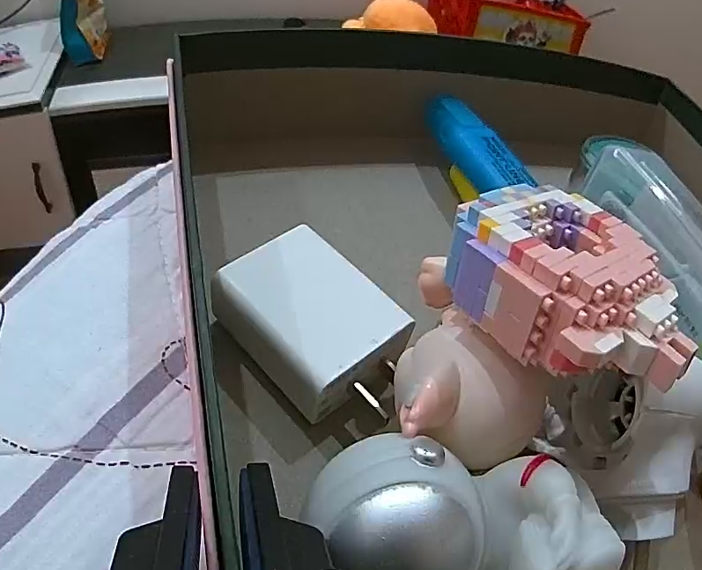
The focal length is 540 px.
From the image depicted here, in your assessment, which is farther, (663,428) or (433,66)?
(433,66)

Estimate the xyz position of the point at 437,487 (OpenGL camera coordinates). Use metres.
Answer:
(0.018, -0.039, -0.101)

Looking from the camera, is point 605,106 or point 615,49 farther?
point 615,49

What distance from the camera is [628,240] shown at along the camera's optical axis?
11.8cm

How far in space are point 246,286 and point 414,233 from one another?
8.3cm

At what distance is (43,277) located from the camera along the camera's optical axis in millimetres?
172

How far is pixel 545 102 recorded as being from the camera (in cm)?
26.3

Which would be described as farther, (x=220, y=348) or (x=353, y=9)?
(x=353, y=9)

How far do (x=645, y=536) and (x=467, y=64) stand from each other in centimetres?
20.5

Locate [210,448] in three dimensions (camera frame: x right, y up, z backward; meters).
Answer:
(-0.025, -0.030, -0.094)

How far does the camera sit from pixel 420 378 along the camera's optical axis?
0.121m

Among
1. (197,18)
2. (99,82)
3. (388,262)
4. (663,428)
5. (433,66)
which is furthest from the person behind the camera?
(197,18)

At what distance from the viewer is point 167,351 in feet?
0.527

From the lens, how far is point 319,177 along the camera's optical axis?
0.740ft

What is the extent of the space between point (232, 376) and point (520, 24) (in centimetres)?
114.3

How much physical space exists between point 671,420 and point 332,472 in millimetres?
94

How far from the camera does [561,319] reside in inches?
3.99

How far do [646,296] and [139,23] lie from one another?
1229 mm

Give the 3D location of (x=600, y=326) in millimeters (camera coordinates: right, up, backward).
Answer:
(50, -7, -100)

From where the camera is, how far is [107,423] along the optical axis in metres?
0.141

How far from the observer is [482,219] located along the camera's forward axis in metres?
0.115

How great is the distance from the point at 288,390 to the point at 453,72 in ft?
0.560

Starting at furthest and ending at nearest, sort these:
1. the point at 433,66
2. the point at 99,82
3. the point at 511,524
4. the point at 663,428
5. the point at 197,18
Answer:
the point at 197,18
the point at 99,82
the point at 433,66
the point at 663,428
the point at 511,524
